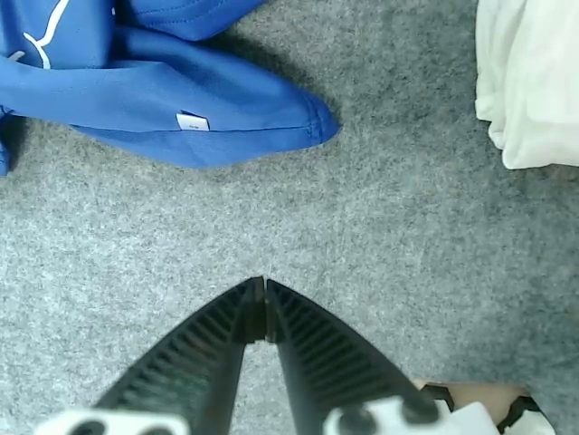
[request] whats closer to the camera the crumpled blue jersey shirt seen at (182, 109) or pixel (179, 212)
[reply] crumpled blue jersey shirt seen at (182, 109)
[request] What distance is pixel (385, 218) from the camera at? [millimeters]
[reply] 227
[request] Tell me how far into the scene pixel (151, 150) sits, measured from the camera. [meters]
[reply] 0.213
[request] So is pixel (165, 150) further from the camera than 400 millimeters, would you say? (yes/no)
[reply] no
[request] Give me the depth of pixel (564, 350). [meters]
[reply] 0.233
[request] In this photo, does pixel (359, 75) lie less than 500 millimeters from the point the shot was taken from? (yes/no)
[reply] yes
